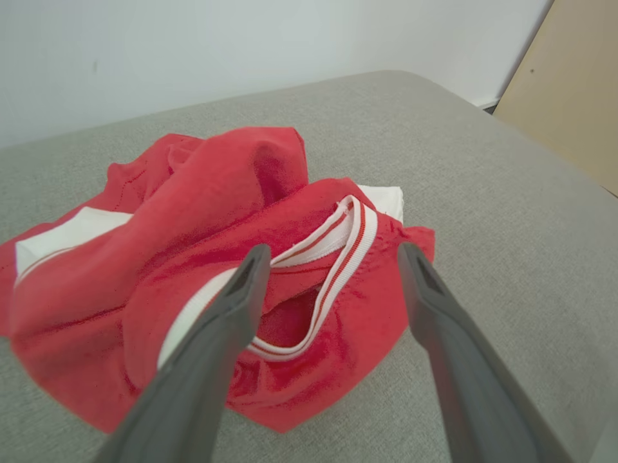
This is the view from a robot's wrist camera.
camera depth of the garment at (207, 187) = 13.4 cm
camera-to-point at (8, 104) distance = 40.6 cm
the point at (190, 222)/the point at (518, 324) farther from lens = the point at (518, 324)
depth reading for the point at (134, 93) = 48.5 cm
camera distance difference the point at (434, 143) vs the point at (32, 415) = 22.6 cm
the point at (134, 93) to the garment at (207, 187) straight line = 45.3 cm
